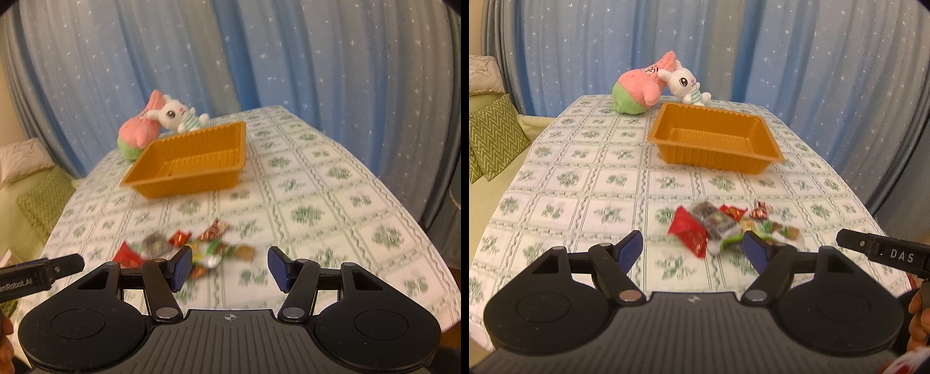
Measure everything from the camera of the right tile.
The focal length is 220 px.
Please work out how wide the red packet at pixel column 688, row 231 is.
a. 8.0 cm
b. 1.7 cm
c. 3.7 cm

c

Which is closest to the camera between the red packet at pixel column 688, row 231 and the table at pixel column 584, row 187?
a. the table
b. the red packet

b

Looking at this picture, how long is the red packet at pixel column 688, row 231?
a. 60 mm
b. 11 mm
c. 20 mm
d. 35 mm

a

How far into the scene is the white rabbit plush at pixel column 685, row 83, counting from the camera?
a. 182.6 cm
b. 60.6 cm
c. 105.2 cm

b

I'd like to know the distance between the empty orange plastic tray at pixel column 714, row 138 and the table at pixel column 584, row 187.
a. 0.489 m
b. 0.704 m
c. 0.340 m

c

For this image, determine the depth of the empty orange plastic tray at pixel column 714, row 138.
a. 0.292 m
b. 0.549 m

b

